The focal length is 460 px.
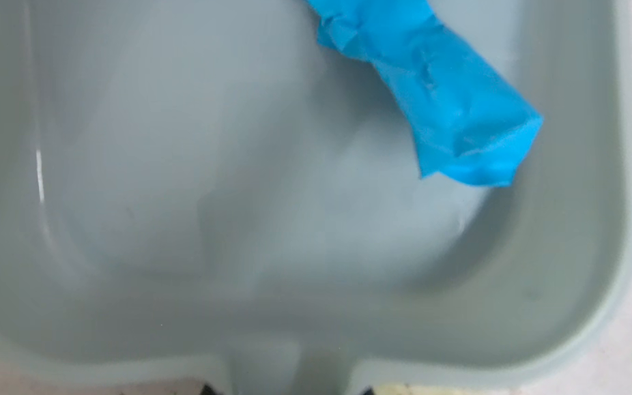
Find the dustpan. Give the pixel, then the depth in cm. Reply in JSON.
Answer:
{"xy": [109, 191], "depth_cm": 9.7}

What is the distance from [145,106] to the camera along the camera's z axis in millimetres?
95

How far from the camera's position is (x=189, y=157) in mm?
97

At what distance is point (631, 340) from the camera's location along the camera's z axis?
0.112 meters

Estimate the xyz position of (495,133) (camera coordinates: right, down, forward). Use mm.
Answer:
(32, -11, 84)

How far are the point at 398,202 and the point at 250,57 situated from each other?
0.044m

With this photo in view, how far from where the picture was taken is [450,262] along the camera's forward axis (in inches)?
4.12

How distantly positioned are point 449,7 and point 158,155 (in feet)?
0.230

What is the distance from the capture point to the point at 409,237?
0.103m

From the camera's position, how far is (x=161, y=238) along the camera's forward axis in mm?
99

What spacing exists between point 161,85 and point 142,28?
1.2cm

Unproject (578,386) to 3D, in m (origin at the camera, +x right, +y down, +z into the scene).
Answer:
(0.057, 0.037, 0.112)

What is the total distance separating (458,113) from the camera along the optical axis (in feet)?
0.283

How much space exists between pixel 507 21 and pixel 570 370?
0.073m

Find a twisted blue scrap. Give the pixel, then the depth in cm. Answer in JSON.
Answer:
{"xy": [399, 13], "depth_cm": 9.1}

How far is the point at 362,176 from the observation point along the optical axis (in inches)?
3.98
